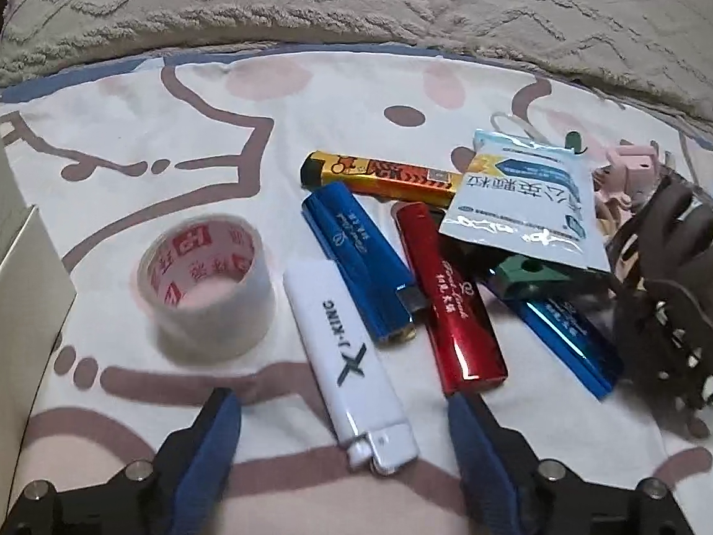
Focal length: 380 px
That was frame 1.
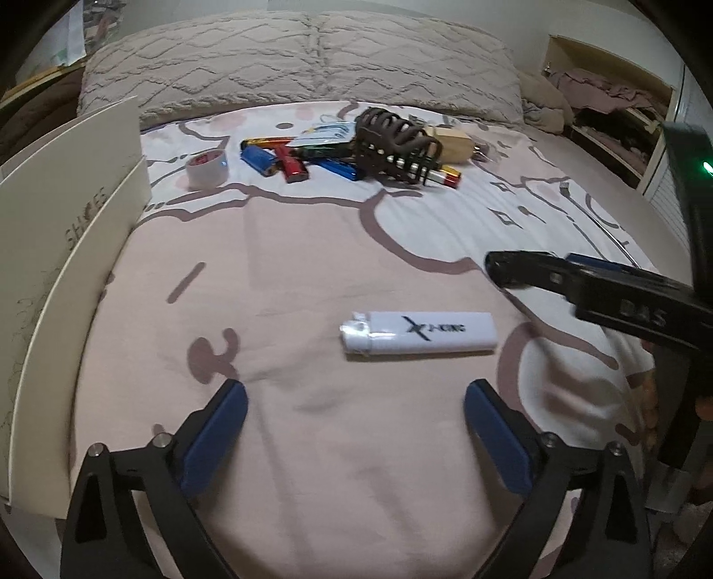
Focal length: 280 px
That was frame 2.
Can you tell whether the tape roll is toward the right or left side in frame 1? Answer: left
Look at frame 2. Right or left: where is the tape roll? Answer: left
